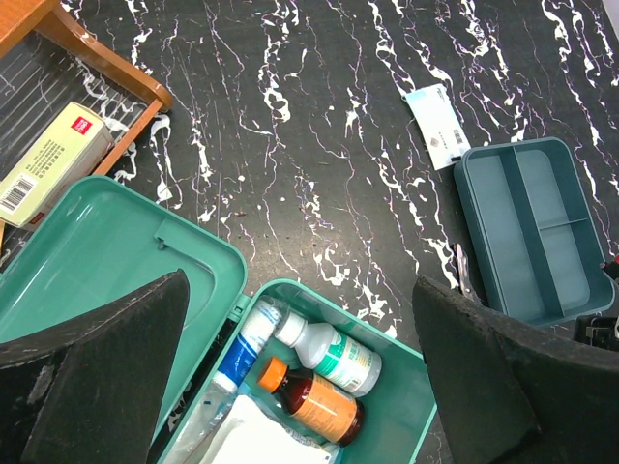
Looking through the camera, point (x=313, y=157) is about 0.422 metres away.
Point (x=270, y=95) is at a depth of 0.425 metres.
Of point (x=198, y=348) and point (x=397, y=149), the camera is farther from point (x=397, y=149).
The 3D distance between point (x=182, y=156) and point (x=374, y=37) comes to 0.281 metres.
